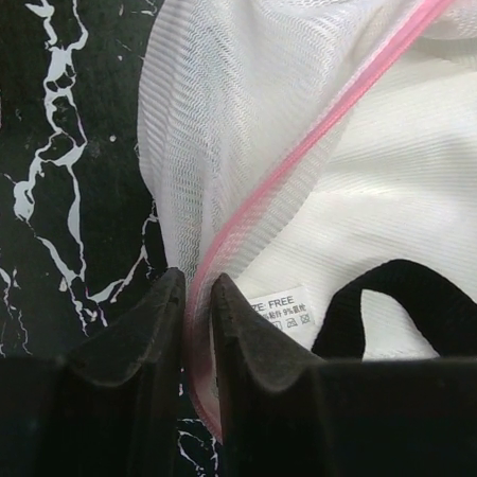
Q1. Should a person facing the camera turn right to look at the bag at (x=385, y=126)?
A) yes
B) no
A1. B) no

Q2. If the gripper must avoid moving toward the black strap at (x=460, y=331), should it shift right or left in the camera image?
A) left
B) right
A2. A) left

